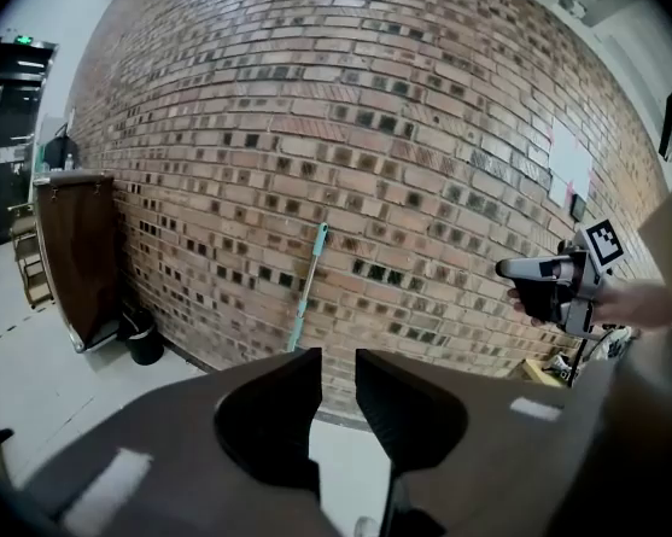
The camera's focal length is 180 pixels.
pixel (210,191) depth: 55.1 centimeters
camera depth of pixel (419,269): 53.9 centimeters
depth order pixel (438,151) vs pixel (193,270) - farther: Pixel (193,270)
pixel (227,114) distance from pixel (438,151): 69.0 centimeters
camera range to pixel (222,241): 60.9 centimeters
